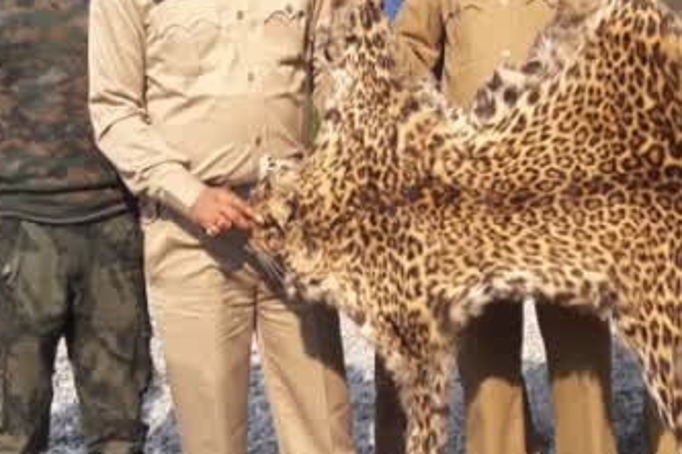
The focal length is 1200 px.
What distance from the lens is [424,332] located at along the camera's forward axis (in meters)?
3.10

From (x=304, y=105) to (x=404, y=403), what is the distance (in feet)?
2.82

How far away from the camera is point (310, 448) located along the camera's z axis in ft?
11.3

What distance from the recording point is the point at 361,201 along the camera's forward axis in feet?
10.2

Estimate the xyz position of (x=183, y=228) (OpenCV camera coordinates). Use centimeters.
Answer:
(-42, 0, 332)

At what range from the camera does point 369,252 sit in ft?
10.3

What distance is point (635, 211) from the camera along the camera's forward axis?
2997 millimetres

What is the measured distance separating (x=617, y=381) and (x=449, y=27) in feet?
9.27

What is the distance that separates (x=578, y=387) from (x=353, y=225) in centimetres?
80

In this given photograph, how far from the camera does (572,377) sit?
132 inches

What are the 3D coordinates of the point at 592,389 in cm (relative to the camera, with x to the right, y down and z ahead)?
(70, 46, 333)

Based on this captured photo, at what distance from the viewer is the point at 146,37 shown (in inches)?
129

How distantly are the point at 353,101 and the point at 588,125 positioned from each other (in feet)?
2.01

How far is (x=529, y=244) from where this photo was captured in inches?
119

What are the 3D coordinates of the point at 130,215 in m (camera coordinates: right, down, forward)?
(-0.60, -0.04, 3.59)

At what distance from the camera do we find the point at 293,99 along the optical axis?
3296 mm

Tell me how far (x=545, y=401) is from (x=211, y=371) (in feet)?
8.60

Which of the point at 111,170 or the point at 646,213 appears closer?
the point at 646,213

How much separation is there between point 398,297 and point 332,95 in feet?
1.82
